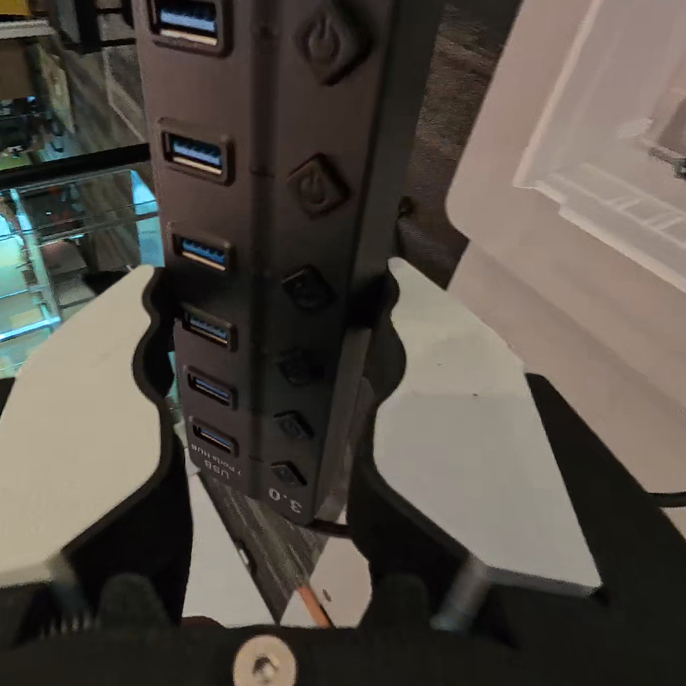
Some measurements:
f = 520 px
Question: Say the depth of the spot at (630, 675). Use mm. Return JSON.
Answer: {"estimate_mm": 59}

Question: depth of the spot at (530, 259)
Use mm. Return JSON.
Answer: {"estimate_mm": 482}

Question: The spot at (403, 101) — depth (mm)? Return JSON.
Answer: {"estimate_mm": 84}

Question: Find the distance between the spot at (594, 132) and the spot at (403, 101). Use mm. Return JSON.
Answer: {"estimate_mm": 317}

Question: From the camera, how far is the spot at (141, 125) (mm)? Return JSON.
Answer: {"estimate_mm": 3231}

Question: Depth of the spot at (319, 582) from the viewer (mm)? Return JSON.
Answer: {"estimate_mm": 1398}

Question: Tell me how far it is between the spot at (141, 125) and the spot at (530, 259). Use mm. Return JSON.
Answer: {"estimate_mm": 3442}

